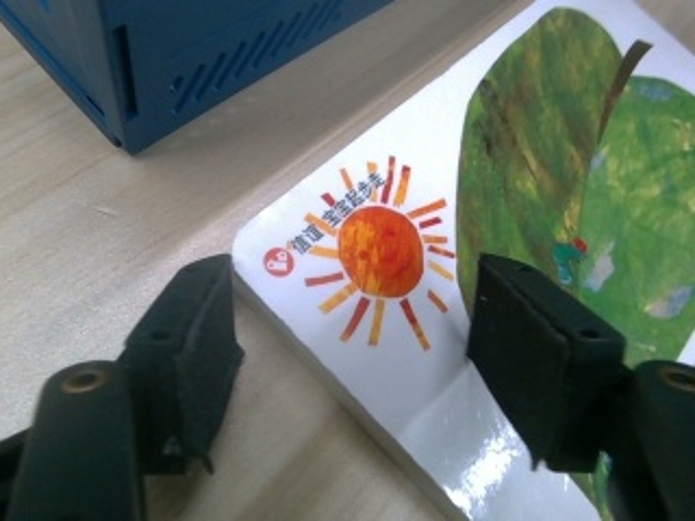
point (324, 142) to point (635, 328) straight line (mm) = 93
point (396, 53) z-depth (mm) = 154
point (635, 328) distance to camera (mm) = 123
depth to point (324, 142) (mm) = 134
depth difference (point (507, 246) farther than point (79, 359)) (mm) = 30
